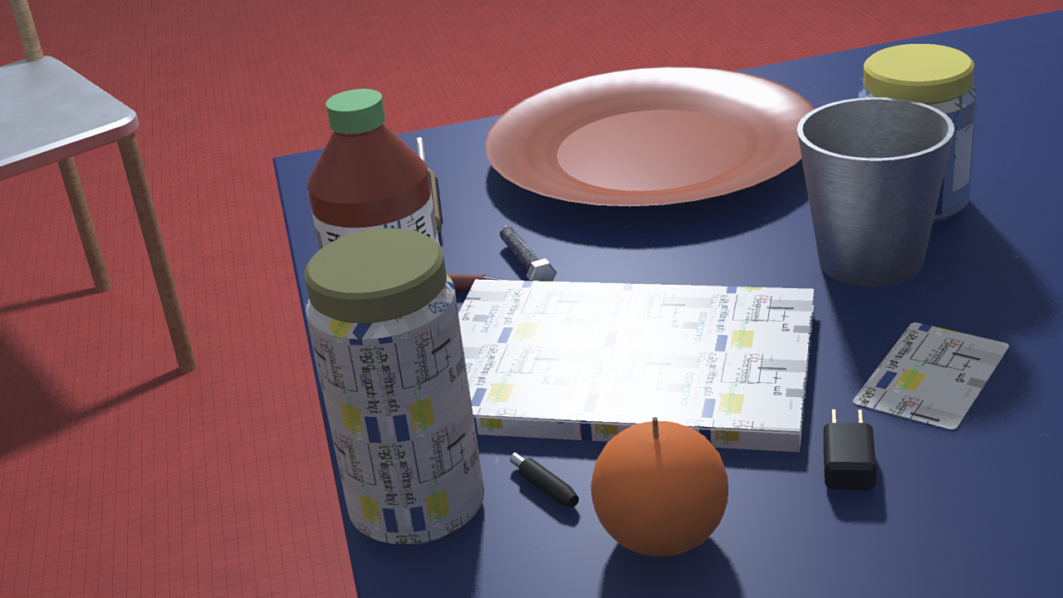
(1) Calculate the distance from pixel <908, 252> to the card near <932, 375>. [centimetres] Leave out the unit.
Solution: 9.8
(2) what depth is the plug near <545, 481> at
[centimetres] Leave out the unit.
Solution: 66.7
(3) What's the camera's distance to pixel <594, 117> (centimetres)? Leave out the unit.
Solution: 104.4
